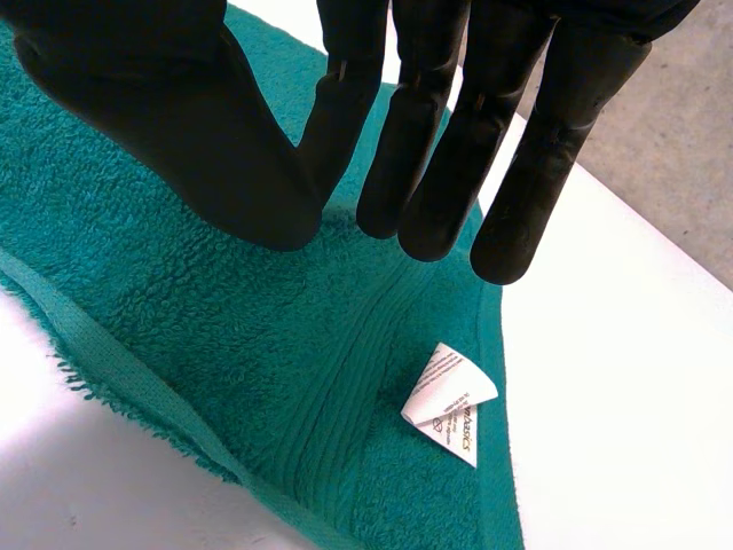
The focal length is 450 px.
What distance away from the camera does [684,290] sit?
0.473 meters

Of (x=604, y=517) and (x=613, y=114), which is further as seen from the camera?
(x=613, y=114)

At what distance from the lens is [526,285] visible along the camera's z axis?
0.343m

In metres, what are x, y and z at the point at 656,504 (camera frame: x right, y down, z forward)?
(0.176, 0.140, 0.267)

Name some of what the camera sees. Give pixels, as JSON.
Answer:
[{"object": "small white label", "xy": [449, 401]}]

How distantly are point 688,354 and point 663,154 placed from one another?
0.280 meters

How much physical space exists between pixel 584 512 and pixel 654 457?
8.4cm

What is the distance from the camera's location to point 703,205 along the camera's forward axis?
21.22 inches

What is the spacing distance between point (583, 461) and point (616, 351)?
0.114m

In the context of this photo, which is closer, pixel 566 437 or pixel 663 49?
pixel 566 437

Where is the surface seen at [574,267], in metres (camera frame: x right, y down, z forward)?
(0.186, -0.003, 0.395)

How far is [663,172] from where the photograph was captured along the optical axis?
1.807 feet

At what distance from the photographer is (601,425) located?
0.935ft

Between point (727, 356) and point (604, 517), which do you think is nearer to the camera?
point (604, 517)

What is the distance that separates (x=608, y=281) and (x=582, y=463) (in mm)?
203

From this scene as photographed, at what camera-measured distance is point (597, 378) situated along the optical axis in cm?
31.1

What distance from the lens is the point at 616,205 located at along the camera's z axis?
21.13 inches

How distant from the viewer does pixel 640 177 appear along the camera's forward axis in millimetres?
565
